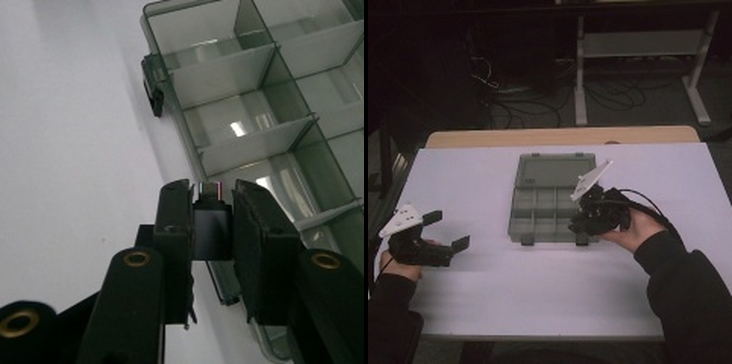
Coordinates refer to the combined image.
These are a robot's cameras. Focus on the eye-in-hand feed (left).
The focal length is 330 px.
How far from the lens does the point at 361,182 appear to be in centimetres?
20.1

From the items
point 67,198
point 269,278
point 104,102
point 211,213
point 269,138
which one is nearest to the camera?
point 269,278

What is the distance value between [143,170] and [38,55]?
0.118 metres

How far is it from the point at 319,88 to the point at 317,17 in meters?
0.065

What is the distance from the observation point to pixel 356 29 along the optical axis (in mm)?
193

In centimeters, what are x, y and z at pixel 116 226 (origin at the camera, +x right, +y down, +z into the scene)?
(-3.8, 2.6, 19.2)

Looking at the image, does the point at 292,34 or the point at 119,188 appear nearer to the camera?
the point at 119,188

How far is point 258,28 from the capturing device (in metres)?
0.197

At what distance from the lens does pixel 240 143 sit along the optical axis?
168 mm

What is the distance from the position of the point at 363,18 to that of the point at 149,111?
0.144m

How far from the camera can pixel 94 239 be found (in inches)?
7.45

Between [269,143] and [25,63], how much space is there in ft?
0.580

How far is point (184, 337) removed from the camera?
6.79 inches

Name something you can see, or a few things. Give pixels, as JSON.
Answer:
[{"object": "box", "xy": [328, 137]}]

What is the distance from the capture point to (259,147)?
184mm

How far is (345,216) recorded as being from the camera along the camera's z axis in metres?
0.167

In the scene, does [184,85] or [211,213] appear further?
[184,85]

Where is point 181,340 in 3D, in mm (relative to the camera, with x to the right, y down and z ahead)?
(0, 83, 172)
